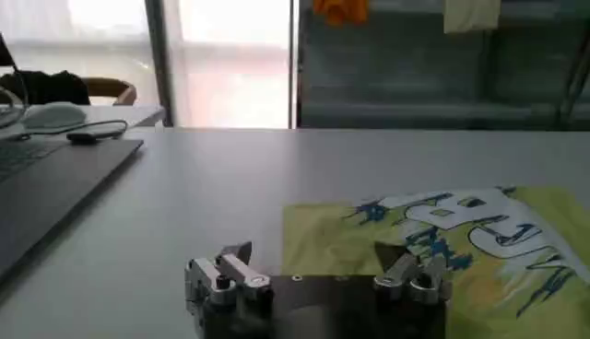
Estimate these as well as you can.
how far pixel (168, 47) from pixel (489, 109)
Measure in centimetres.
Answer: 154.4 cm
Estimate the camera's range to pixel (168, 47). Measure in centimetres.
Answer: 159.4 cm
Checking: how far is pixel (489, 109) from my camera right now (centimetres)?
Answer: 118.1 cm
Which is closest to the camera between pixel (253, 161) and pixel (64, 81)?
Answer: pixel (253, 161)
Estimate the distance from the camera to pixel (179, 17). Measure in centimetres.
Answer: 154.1 cm
Distance, pixel (64, 81) to pixel (336, 169) (centimetres)?
Answer: 156.6 cm
